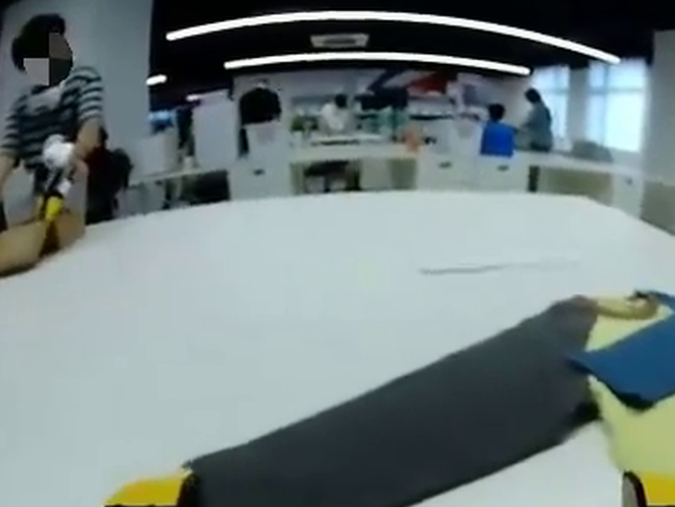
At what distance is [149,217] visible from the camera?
1.058 meters

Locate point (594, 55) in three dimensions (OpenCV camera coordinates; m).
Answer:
(3.506, -3.137, 4.219)

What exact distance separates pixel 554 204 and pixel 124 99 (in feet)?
9.480

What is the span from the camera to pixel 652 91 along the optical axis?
311.3 cm

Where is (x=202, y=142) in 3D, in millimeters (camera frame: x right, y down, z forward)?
(-857, -703, 2249)

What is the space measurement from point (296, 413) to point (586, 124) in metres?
6.024

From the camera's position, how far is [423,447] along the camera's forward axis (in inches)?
9.01

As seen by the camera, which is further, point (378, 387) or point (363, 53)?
point (363, 53)

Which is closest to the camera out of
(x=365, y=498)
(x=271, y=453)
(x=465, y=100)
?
(x=365, y=498)

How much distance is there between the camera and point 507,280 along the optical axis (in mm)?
478

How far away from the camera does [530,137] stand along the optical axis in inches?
171.87

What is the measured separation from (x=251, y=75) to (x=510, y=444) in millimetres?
6785

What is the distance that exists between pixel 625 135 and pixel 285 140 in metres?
4.445

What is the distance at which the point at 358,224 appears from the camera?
76.6cm

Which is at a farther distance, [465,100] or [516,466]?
[465,100]

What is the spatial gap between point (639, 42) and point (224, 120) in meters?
5.151

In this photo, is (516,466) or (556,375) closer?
(516,466)

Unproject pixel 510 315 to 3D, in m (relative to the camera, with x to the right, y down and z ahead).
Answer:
(0.191, 0.065, 0.392)

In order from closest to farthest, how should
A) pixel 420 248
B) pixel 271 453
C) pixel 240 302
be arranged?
pixel 271 453, pixel 240 302, pixel 420 248

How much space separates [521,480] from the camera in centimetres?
18.9

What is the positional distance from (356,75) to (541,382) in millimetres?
6521

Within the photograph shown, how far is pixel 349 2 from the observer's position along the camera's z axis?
4.284 metres

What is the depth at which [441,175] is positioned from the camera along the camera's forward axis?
2371 millimetres
